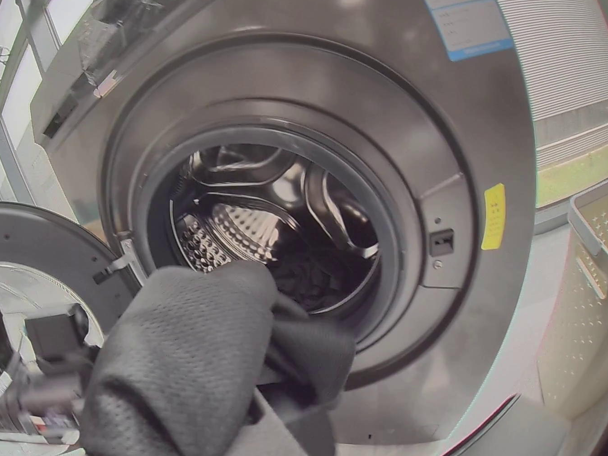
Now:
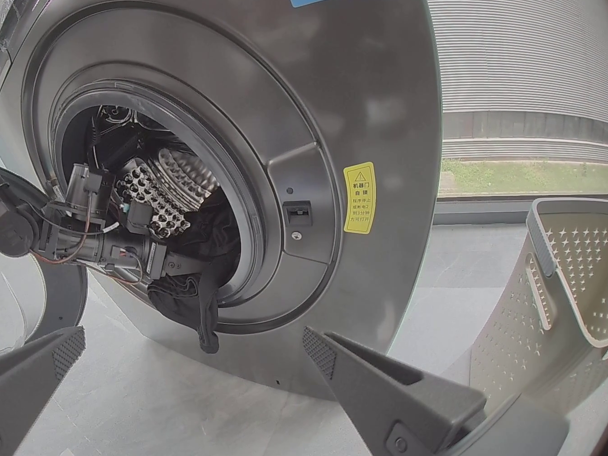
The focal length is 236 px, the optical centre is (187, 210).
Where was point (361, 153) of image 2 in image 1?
[495, 177]
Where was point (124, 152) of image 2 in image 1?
[182, 208]
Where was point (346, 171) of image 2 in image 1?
[486, 193]
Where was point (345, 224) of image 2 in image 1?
[483, 242]
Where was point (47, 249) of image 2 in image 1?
moved
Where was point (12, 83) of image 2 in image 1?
[95, 121]
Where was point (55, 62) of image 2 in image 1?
[168, 96]
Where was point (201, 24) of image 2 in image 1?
[369, 65]
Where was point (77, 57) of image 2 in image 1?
[202, 91]
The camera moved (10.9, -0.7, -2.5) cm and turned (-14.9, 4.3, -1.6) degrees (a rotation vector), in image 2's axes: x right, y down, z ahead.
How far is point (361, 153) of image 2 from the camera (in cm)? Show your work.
Match in image 1: (495, 177)
Lens distortion: too large to triangulate
Depth by eye ≈ 11.9 cm
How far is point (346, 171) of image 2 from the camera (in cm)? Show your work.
Match in image 1: (486, 193)
Lens distortion: too large to triangulate
Depth by eye ≈ 13.0 cm
